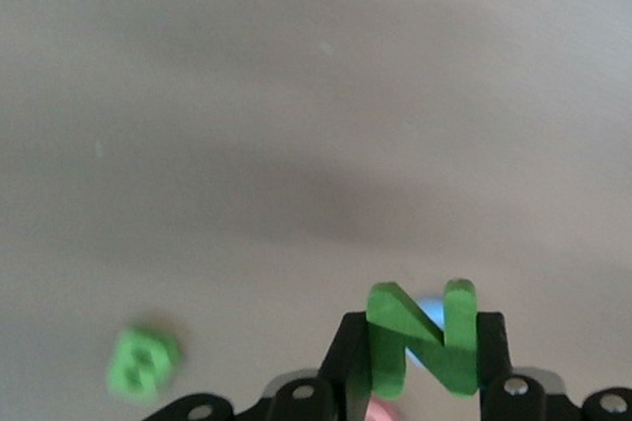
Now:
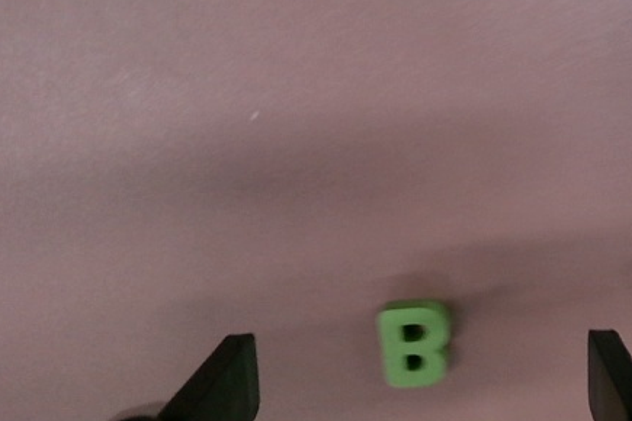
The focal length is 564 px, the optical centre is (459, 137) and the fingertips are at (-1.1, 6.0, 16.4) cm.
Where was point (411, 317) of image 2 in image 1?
[145, 344]
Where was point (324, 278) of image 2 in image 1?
[95, 285]
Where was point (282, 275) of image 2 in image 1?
[64, 268]
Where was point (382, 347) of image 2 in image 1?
[114, 355]
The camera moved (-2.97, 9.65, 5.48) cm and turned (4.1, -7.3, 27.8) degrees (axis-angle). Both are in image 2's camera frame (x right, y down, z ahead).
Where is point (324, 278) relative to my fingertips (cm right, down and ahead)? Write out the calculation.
Match in image 1: (95, 285)
Lens distortion: small
Corrected for the turn = (95, 285) rotated by (-4.1, 7.3, -27.8) degrees = (292, 450)
Disparity in y = 450 - 278 = 172 px
Pixels from centre = 450 - 137 = 313 px
Depth = (focal length · move down - pixels from centre · move ahead) / disparity = (564 · 9.65 - 313 · 5.48) / 172 = (5442.6 - 1715.24) / 172 = 3727.36 / 172 = 21.7 cm
Right of the camera = (x - centre x) · depth / focal length = (324 - 459) · 21.7 / 564 = -5.2 cm
Down from the camera = (y - centre y) · depth / focal length = (278 - 137) · 21.7 / 564 = 5.4 cm
Offset = (right, down, depth) - fingertips = (-5.2, 5.4, 21.7) - (-1.1, 6.0, 16.4) = (-4.1, -0.6, 5.3) cm
Would closing now pinch that exact spot? no
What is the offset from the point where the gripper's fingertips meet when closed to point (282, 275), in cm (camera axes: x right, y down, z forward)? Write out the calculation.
Match in image 1: (64, 268)
Lens distortion: small
Corrected for the turn = (64, 268) rotated by (-4.1, 7.3, -27.8) degrees = (259, 447)
Disparity in y = 447 - 275 = 172 px
Pixels from centre = 447 - 137 = 310 px
Depth = (focal length · move down - pixels from centre · move ahead) / disparity = (564 · 9.65 - 310 · 5.48) / 172 = (5442.6 - 1698.8) / 172 = 3743.8 / 172 = 21.8 cm
Right of the camera = (x - centre x) · depth / focal length = (282 - 459) · 21.8 / 564 = -6.8 cm
Down from the camera = (y - centre y) · depth / focal length = (275 - 137) · 21.8 / 564 = 5.3 cm
Offset = (right, down, depth) - fingertips = (-6.8, 5.3, 21.8) - (-1.1, 6.0, 16.4) = (-5.7, -0.7, 5.4) cm
Would closing now pinch that exact spot? no
